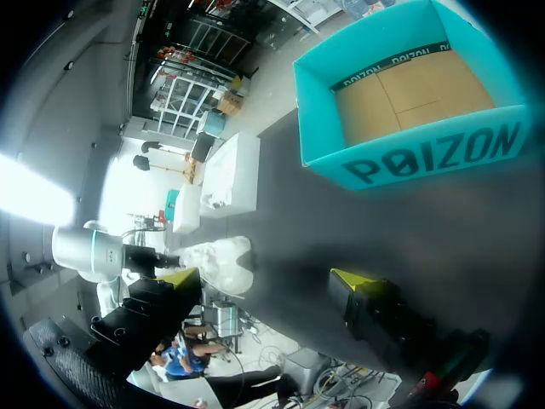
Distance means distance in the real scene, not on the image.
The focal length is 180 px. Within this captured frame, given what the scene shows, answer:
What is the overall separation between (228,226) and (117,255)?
0.540m

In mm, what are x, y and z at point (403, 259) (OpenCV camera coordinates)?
(237, 94, 236)

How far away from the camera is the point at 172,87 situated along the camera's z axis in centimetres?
251.7

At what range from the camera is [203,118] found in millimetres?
3377

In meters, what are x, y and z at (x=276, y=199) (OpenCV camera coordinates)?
(0.029, -0.017, 0.549)

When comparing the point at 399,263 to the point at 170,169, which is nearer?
the point at 399,263

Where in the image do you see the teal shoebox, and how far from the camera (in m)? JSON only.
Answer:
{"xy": [331, 170], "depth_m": 0.258}

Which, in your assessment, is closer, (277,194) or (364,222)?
(364,222)

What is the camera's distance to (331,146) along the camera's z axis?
319 millimetres

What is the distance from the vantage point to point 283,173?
0.539 metres

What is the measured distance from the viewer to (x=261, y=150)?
0.668 metres

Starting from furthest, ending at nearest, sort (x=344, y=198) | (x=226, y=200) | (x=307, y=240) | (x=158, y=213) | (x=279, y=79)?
1. (x=158, y=213)
2. (x=279, y=79)
3. (x=226, y=200)
4. (x=307, y=240)
5. (x=344, y=198)

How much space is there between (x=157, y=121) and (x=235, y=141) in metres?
5.052

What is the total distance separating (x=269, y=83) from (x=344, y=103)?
2.526 metres

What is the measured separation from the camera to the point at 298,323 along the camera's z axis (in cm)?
39.2

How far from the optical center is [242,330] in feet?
6.116

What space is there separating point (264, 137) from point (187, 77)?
291.7 centimetres

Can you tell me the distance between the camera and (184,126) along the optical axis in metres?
4.324
